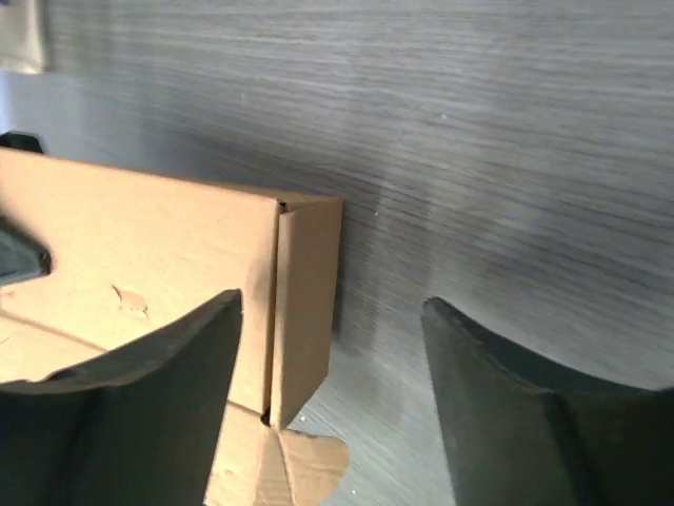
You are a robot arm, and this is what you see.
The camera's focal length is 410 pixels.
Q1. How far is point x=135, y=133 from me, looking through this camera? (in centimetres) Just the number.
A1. 30.9

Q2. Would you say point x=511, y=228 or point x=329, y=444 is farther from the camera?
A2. point x=329, y=444

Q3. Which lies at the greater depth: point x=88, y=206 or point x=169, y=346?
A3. point x=88, y=206

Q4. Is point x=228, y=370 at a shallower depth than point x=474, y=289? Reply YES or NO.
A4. YES

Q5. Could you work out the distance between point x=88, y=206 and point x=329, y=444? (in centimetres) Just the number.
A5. 15.3

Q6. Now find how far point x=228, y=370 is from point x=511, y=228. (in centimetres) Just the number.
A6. 10.8

